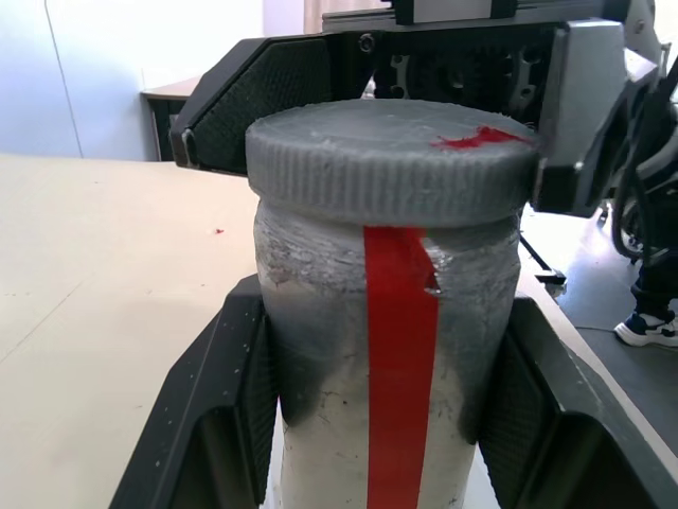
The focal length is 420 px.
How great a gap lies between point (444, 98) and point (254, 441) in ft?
0.312

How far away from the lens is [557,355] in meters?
0.065

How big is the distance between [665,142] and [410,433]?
0.201m

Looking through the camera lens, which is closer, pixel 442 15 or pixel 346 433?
pixel 346 433

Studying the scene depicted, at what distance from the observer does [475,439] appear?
0.081m

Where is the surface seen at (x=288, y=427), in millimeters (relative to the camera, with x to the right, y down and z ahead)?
(-10, 35, 84)

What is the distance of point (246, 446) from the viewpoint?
0.063m

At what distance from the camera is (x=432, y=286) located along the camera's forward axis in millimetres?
59

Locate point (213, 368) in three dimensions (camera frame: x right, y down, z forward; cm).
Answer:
(-1.9, 1.7, 6.4)

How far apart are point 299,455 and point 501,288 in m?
0.052

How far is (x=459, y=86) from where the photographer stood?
10.8 centimetres

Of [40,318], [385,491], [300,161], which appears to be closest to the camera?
[300,161]

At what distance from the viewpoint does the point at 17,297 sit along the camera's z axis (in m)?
0.318

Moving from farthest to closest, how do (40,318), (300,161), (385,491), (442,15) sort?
1. (40,318)
2. (442,15)
3. (385,491)
4. (300,161)

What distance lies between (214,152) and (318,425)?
5.1cm

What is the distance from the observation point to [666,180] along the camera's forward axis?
255 mm

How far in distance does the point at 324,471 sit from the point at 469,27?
0.332 feet

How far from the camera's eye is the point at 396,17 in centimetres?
10.3

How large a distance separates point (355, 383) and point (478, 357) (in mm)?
20

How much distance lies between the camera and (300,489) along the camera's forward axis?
86 mm

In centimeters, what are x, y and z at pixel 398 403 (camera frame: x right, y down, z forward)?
(1.0, 2.4, 6.7)
